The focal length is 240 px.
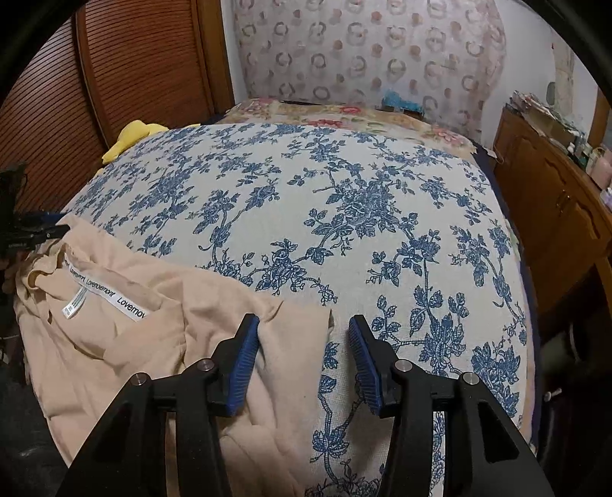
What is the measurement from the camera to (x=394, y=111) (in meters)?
1.37

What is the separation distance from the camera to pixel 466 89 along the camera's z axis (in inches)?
43.59

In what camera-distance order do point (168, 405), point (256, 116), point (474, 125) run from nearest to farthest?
point (168, 405) < point (256, 116) < point (474, 125)

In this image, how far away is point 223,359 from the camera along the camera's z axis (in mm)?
87

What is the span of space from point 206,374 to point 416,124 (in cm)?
134.4

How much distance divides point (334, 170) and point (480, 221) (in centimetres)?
15.2

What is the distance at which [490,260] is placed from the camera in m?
0.15

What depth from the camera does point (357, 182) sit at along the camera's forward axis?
0.21m

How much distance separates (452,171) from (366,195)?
0.432 ft

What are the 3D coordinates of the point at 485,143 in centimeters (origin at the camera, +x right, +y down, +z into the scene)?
(148.5, -96.1, 133.8)

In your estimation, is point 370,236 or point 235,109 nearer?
point 370,236

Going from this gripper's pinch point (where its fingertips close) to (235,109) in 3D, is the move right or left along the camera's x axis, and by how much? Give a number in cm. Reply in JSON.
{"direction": "left", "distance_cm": 41.0}

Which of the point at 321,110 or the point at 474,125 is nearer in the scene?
the point at 321,110

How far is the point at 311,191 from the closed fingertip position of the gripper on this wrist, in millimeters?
122

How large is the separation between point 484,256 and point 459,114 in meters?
1.93

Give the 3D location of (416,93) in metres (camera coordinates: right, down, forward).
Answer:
(0.863, -1.299, 1.344)

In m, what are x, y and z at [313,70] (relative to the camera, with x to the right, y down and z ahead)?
(0.070, -1.564, 1.482)

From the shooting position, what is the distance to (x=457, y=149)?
838mm

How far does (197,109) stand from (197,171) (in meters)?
1.19

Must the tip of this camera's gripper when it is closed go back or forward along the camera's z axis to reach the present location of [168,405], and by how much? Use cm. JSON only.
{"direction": "back", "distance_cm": 6.6}

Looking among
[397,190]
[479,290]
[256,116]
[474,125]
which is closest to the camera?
[479,290]

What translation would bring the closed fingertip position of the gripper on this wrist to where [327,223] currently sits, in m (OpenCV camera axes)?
(0.016, -0.065, 0.049)

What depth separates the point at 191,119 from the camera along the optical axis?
101.7cm

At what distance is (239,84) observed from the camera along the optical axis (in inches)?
68.18

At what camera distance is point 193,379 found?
71mm

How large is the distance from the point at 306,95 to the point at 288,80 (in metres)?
0.22

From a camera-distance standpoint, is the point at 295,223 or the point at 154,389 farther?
the point at 295,223
